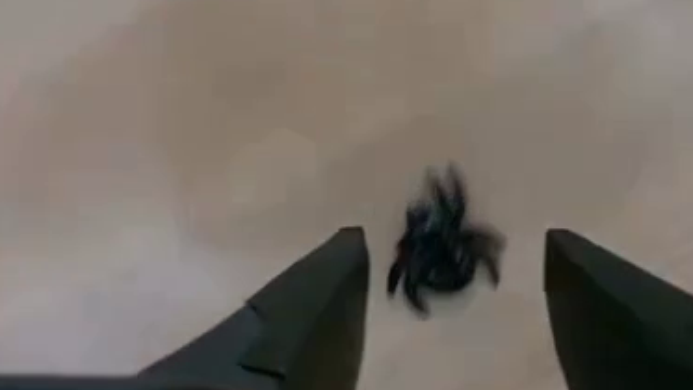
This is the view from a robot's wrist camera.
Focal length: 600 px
Prompt: What forward distance along the gripper's pointing direction separates the fingertips from the small black spider trinket at (441,259)?
Response: About 18 millimetres

Prompt: distance left right from fingers to the small black spider trinket at (441,259)?
Response: 3 millimetres left

